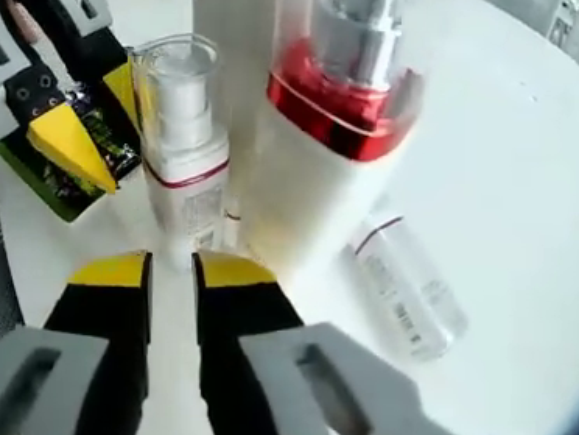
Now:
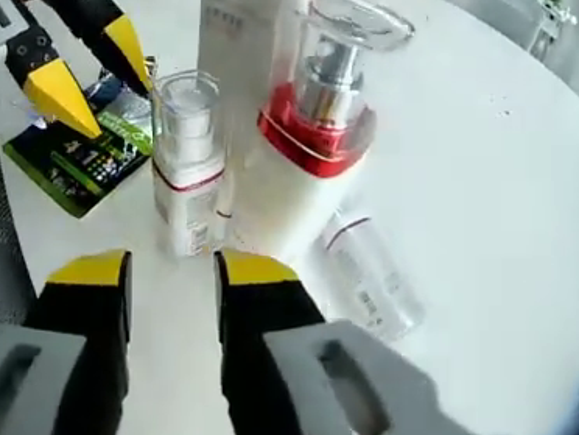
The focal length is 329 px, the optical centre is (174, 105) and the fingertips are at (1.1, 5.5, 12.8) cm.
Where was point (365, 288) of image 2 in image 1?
[401, 300]
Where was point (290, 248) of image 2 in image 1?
[316, 257]
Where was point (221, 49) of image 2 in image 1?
[217, 7]
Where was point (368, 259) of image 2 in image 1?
[402, 266]
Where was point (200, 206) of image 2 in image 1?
[202, 206]
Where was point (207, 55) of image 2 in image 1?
[202, 16]
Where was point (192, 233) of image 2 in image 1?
[194, 239]
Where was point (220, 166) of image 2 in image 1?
[223, 153]
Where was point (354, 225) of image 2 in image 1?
[386, 226]
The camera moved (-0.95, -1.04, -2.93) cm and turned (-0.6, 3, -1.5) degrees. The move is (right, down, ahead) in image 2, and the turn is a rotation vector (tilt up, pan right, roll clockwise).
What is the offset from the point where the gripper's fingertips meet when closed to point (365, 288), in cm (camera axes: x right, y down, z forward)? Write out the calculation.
In image 1: (401, 300)
Lens distortion: too large to triangulate
Depth ~ 14.8 cm
Right of the camera ~ 11.3 cm
Down from the camera ~ 10.8 cm
From the fingertips = (right, down, depth) - fingertips = (11.3, 10.8, 14.8) - (1.1, 5.5, 12.8) = (10.2, 5.3, 2.0) cm
Between the fingers? no
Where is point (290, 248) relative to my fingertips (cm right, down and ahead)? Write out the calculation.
In image 1: (316, 257)
Lens distortion: too large to triangulate
Depth ~ 13.6 cm
Right of the camera ~ 5.4 cm
Down from the camera ~ 6.7 cm
From the fingertips = (right, down, depth) - fingertips = (5.4, 6.7, 13.6) - (1.1, 5.5, 12.8) = (4.3, 1.2, 0.8) cm
Between the fingers? maybe
